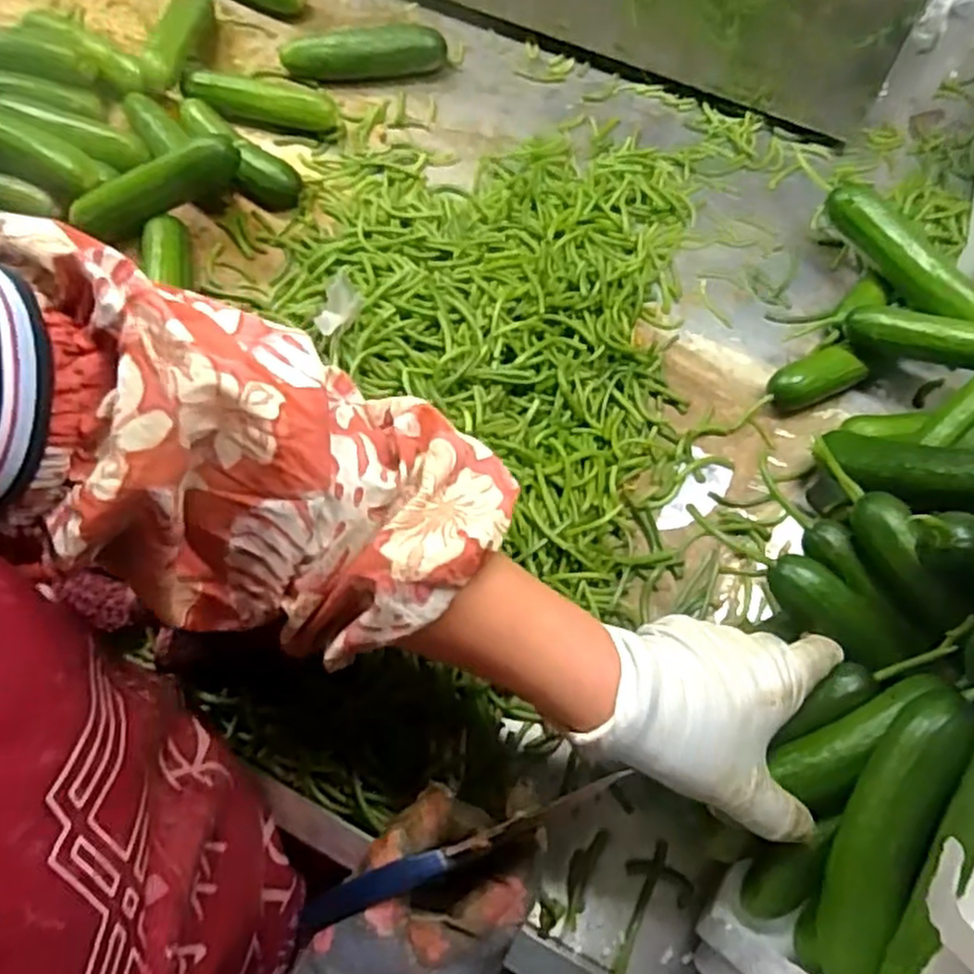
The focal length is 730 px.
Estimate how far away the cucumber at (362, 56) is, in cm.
60.9
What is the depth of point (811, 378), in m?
0.49
